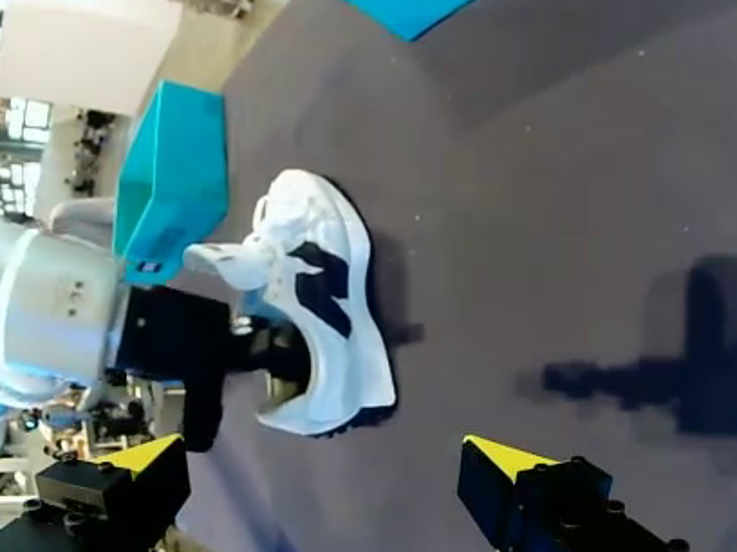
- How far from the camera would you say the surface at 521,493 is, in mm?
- approximately 73 mm
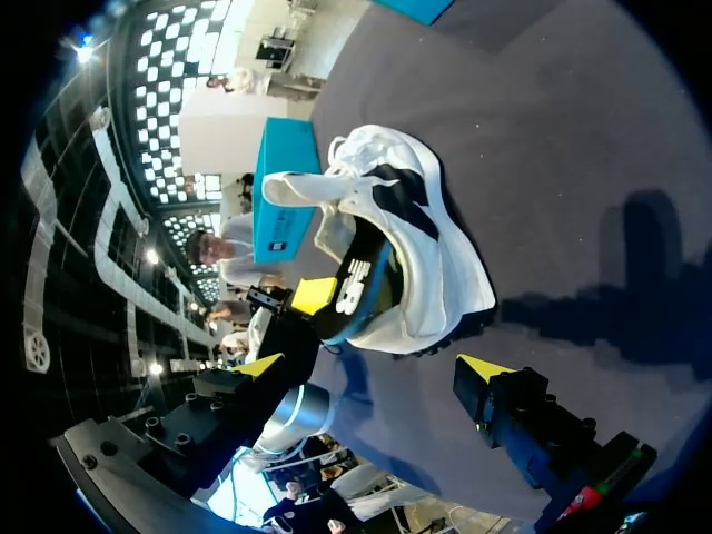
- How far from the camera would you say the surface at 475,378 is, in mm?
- approximately 81 mm
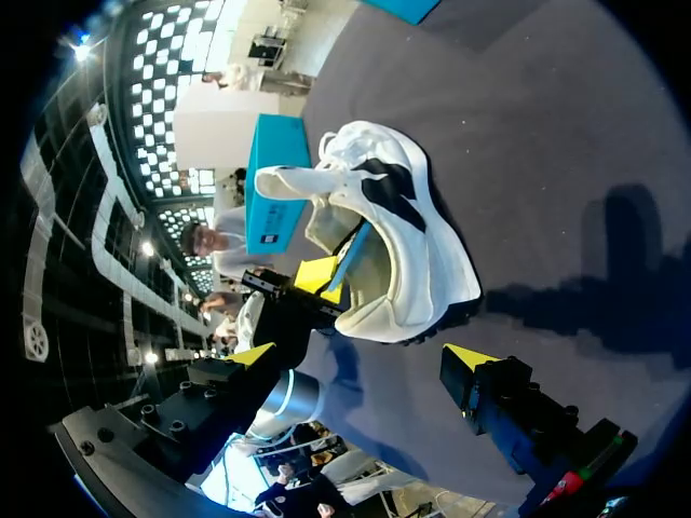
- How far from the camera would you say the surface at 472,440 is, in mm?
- approximately 182 mm
